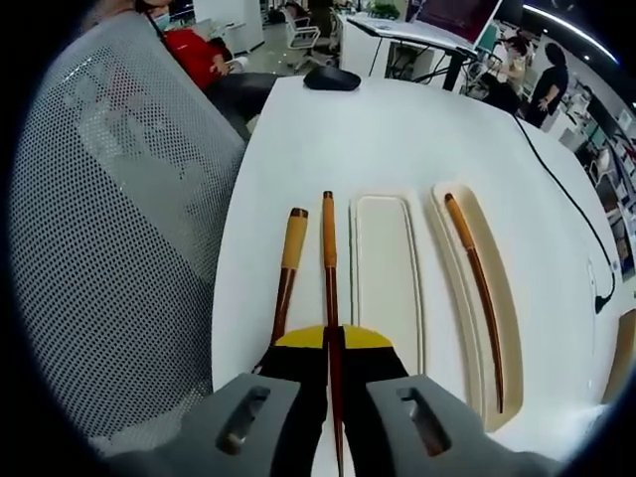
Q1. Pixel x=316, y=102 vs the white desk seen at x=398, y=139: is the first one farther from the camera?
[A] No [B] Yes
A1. [B] Yes

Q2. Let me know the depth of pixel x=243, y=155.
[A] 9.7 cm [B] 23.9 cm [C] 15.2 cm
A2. [B] 23.9 cm

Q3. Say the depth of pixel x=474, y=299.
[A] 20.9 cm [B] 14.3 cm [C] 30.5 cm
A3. [B] 14.3 cm

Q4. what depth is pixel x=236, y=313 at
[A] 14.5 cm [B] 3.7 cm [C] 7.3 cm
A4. [A] 14.5 cm

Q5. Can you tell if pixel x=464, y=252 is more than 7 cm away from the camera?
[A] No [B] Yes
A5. [B] Yes

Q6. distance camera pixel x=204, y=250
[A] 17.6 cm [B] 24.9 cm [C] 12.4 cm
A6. [A] 17.6 cm

